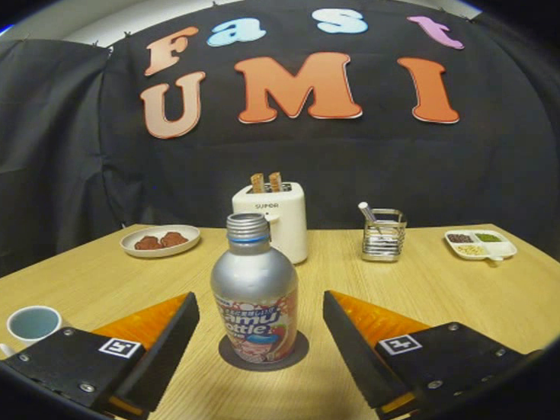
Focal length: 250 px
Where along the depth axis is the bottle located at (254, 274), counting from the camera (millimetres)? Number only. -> 187
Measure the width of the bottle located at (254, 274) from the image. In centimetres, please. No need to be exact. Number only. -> 7
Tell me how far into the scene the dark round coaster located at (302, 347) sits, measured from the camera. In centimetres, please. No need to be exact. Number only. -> 24
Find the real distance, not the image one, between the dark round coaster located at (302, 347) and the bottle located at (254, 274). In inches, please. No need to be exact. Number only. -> 5
